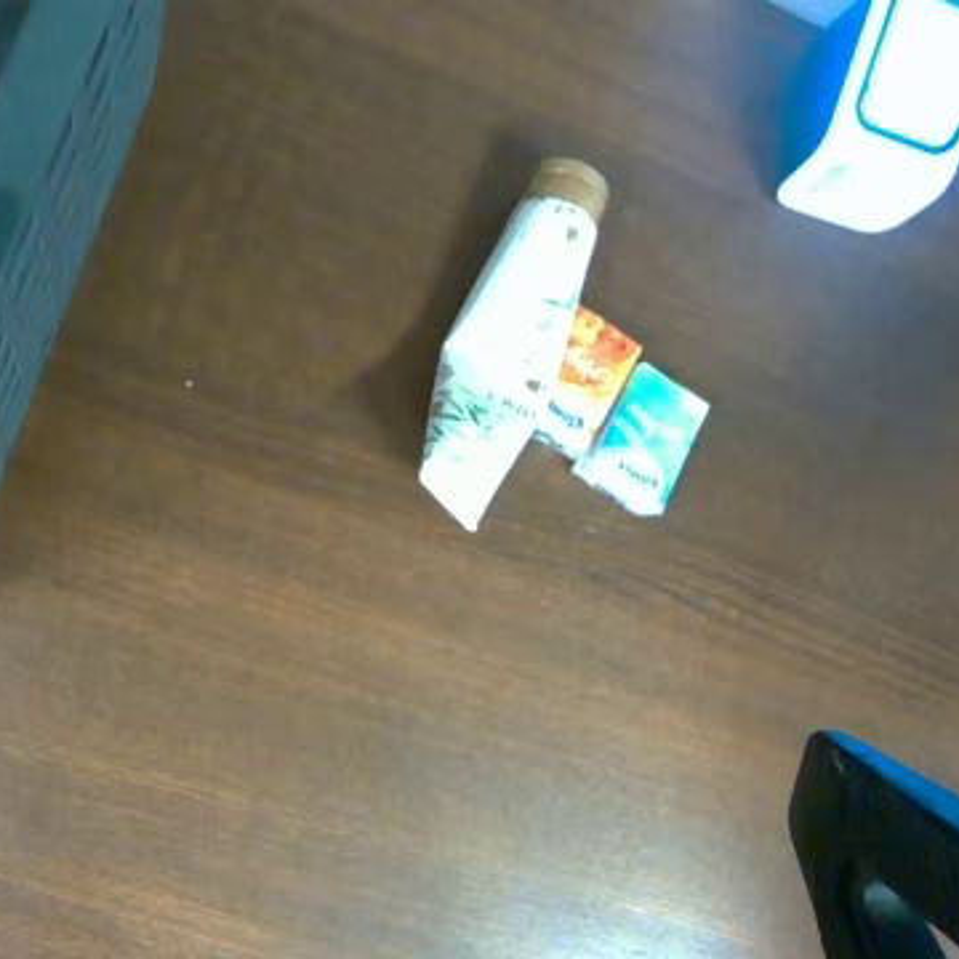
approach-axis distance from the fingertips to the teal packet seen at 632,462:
37.3 centimetres
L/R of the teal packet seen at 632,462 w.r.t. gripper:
right
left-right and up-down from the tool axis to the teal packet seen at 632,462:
right: 14.5 centimetres and down: 13.3 centimetres
